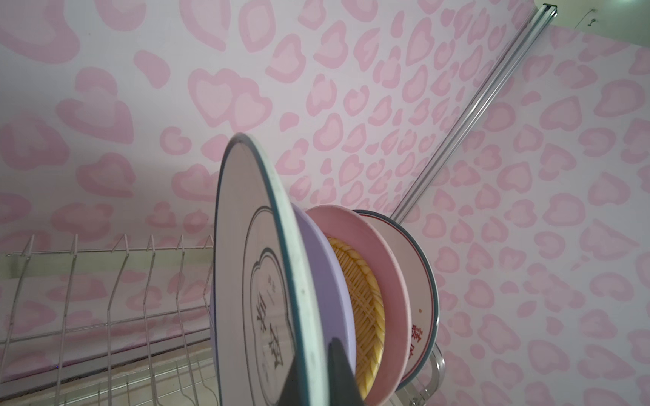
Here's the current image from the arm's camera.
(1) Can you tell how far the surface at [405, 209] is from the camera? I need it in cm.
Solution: 81
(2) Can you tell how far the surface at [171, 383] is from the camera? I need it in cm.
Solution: 48
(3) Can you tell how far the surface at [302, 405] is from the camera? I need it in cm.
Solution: 6
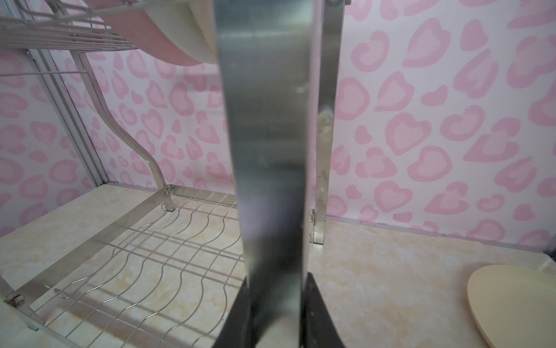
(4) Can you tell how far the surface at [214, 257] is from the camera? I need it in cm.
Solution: 37
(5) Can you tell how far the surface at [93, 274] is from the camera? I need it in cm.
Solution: 35
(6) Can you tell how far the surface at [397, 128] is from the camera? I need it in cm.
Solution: 37
